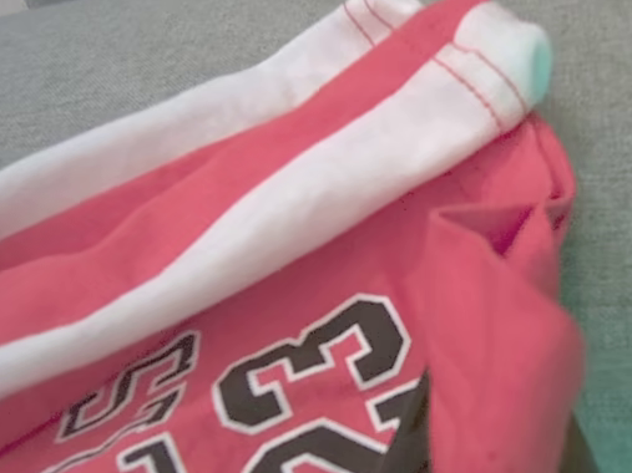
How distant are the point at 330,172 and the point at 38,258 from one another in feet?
0.222

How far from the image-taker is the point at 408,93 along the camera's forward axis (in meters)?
0.122

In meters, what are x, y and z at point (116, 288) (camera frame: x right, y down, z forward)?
(-0.037, 0.010, 0.129)

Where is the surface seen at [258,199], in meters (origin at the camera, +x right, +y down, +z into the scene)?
(-0.010, -0.006, 0.121)

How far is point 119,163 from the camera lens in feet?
0.492

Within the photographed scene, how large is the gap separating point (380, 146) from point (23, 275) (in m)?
0.074

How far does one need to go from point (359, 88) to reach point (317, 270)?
38 millimetres

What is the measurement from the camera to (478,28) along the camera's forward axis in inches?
4.73

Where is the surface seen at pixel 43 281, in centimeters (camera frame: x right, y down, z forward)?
(-5.1, 0.9, 13.4)

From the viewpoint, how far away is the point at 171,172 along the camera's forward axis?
147mm

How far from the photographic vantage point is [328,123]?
0.128 meters

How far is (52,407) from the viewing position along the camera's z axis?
0.127 meters

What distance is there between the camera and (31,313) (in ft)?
0.432

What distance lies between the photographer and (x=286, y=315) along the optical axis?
0.388 ft

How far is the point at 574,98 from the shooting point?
0.123 metres
